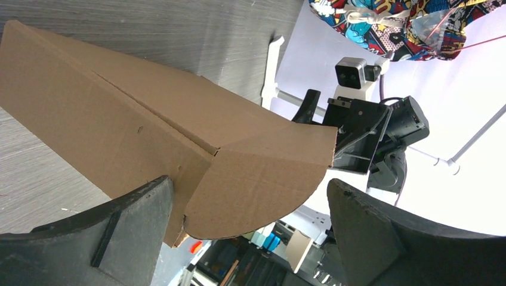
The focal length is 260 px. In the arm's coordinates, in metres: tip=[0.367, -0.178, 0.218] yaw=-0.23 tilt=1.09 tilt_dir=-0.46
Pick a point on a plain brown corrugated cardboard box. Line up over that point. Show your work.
Plain brown corrugated cardboard box: pixel (134, 118)
Where the gripper would land: (17, 58)
Gap right in the image ≈ -0.007 m (measured parallel to the ground, though from here the point appears right of the landing spot)
Gap up in the image ≈ 0.018 m (measured parallel to the ground, though from here the point appears below the landing spot)
Image right, in the arm's axes = (cos(yaw), sin(yaw)) = (cos(-0.23), sin(-0.23)) = (0.974, -0.228)
Image up, in the arm's axes = (-sin(yaw), cos(yaw)) = (0.228, 0.974)
Move = gap right × image right + gap up × image up = -0.007 × (0.974, -0.228) + 0.018 × (0.228, 0.974) = (-0.003, 0.019) m
Goal = tip + move = (0.367, -0.178) + (-0.003, 0.019) = (0.364, -0.159) m
Length of the move = √((-0.003)² + 0.019²) = 0.019 m
Lined up to begin with (within 0.02 m)? 0.019 < 0.02, so yes
